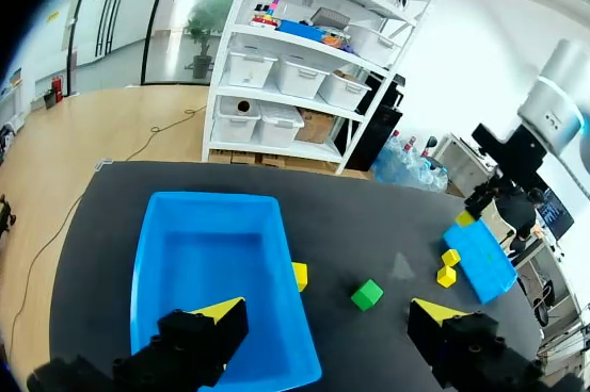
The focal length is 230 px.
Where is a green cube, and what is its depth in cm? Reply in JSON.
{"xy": [370, 292], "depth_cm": 30.5}
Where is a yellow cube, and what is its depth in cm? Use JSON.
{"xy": [446, 274], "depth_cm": 40.2}
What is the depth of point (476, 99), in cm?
212.6
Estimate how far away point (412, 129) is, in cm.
233.4
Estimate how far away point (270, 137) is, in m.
1.486
